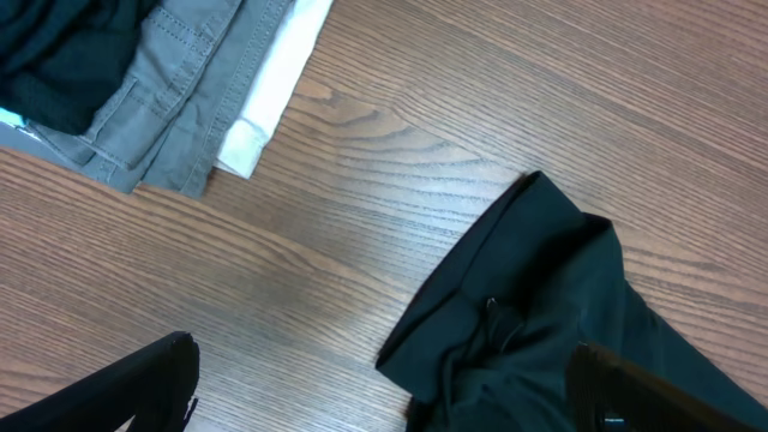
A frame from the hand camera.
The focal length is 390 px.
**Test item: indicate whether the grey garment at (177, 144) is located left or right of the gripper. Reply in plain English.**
left

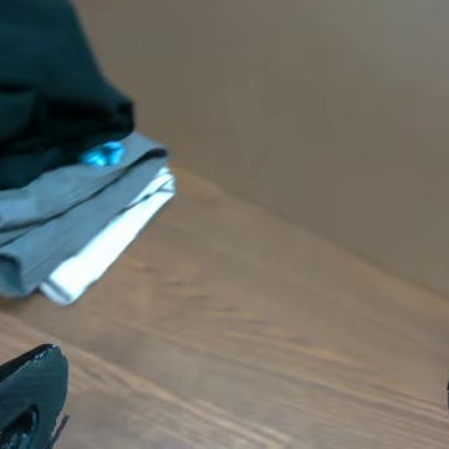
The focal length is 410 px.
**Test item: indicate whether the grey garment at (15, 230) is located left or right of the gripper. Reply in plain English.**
left

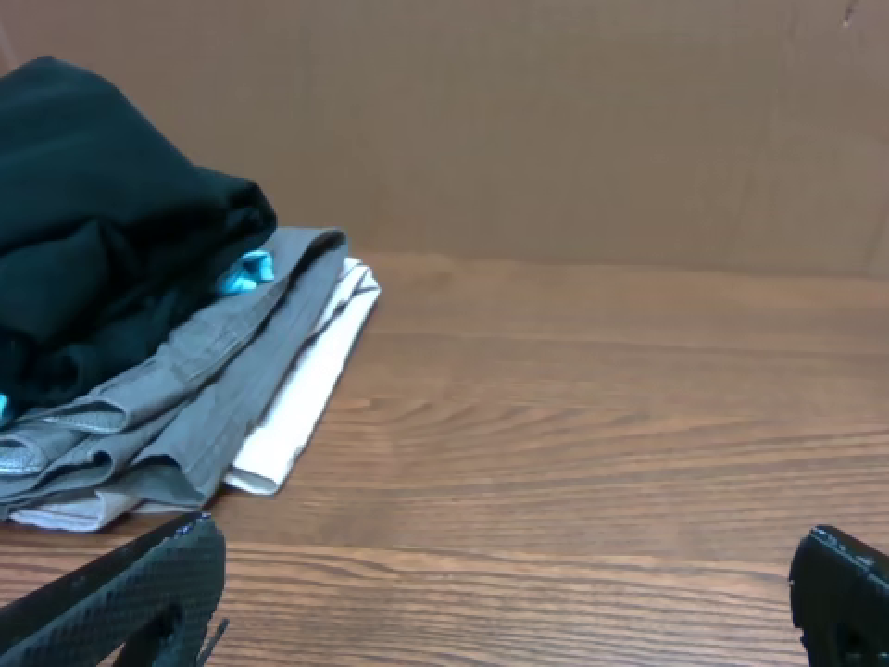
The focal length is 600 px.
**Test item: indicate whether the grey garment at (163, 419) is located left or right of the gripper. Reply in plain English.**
left

